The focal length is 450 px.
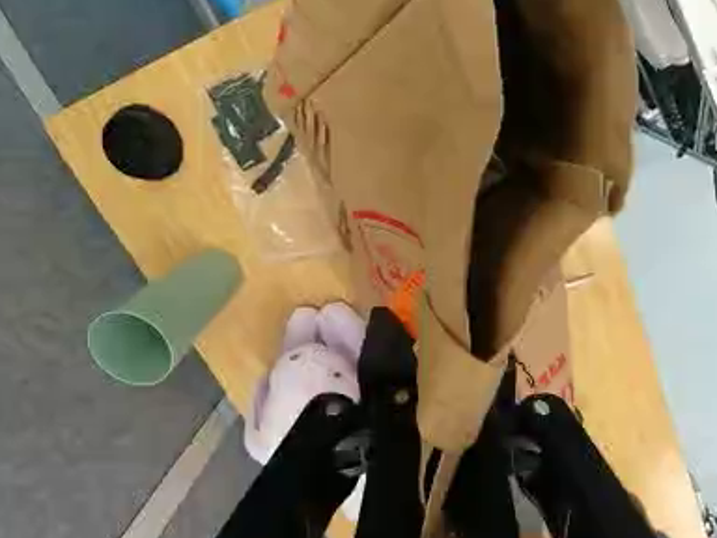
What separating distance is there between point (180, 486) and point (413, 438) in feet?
2.04

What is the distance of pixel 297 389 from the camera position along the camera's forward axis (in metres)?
0.51

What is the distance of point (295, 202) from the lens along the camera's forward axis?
1.859 ft

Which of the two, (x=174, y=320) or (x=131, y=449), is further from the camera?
(x=131, y=449)

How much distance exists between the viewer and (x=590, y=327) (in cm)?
54.8

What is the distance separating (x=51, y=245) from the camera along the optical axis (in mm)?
617

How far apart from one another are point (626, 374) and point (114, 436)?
2.133 ft

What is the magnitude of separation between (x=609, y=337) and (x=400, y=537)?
0.55 meters

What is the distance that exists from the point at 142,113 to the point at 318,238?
9.73 inches

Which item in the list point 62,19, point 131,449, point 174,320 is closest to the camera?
point 174,320

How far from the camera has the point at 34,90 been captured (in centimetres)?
65.3

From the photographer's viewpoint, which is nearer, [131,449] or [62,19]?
[131,449]

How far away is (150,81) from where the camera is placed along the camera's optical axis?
21.49 inches

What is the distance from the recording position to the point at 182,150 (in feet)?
1.87

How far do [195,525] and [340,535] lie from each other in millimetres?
329

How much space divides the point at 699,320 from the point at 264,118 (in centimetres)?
135.1

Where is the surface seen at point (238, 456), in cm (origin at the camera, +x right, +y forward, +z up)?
(-17.6, 75.2, -28.1)

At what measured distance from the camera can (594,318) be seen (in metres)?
0.54

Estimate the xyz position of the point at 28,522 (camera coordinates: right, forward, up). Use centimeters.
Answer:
(-31.7, 51.6, -24.4)

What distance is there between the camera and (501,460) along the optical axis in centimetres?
11.1

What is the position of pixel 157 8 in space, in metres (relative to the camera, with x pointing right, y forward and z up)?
(-0.408, 0.939, 0.537)

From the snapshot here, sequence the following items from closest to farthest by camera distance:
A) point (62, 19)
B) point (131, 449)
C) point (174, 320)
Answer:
1. point (174, 320)
2. point (131, 449)
3. point (62, 19)
